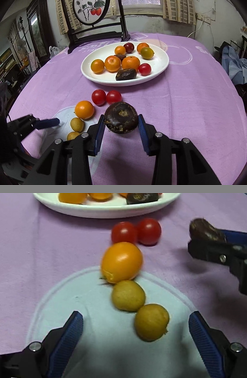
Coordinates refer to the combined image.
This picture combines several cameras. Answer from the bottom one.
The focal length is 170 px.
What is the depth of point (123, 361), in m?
0.112
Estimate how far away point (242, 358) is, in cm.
6.1
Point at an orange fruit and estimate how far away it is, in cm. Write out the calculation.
Location: (122, 262)
Edge pixels: (100, 267), (142, 256)
Apparent size = √((142 - 100)² + (267 - 256)²) = 43 px
Physical size ≈ 3.7 cm
Distance = focal length × physical size / apparent size = 170 × 3.7 / 43 = 14.6 cm
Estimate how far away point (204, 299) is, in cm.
15.7
